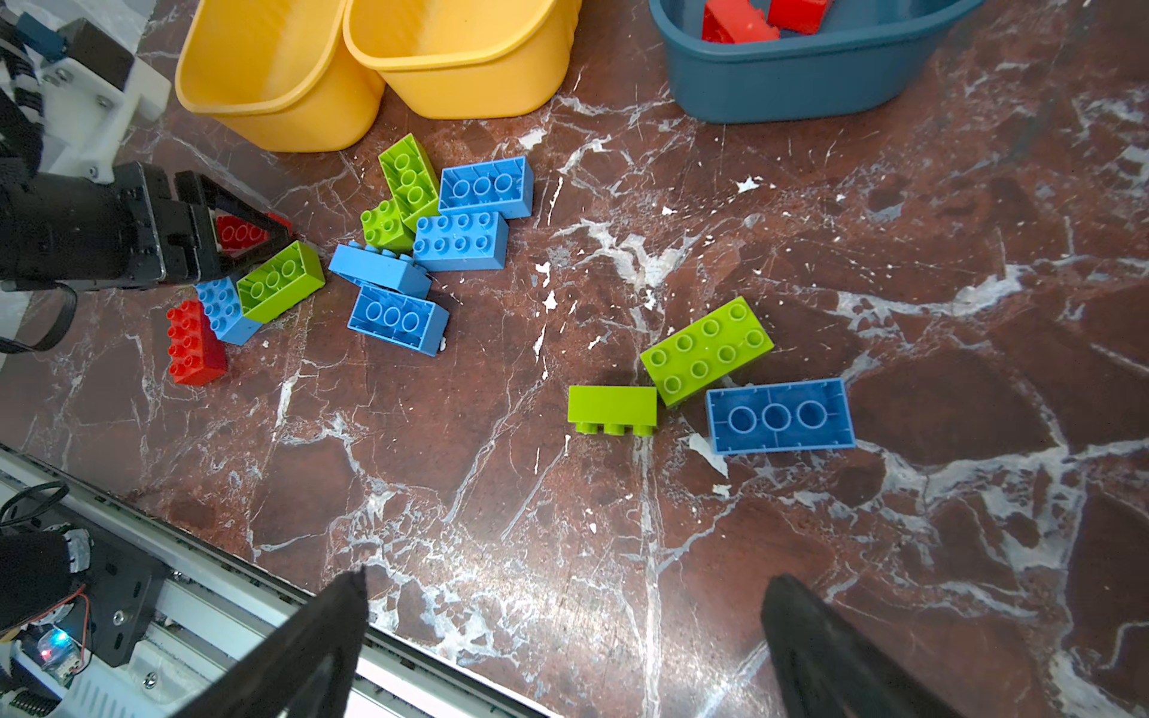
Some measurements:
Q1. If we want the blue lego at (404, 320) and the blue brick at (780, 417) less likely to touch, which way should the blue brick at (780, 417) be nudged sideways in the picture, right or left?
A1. Right.

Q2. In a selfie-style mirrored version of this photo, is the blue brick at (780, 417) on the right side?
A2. No.

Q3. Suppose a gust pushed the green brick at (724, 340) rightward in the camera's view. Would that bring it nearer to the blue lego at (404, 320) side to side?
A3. No.

